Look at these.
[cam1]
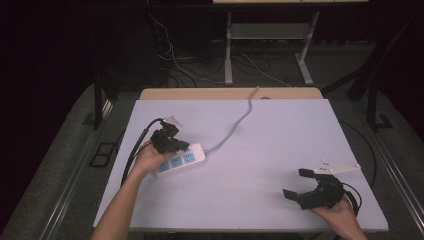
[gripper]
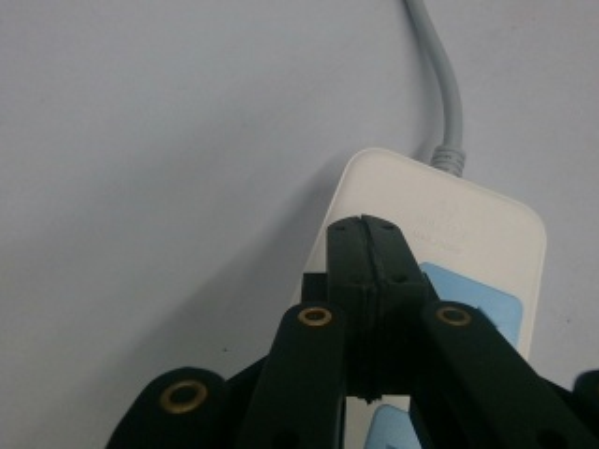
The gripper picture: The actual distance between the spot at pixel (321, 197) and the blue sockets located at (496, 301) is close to 0.073m.
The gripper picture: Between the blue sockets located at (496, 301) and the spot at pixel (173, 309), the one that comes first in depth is the blue sockets located at (496, 301).
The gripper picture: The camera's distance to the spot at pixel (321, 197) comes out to 0.158m.
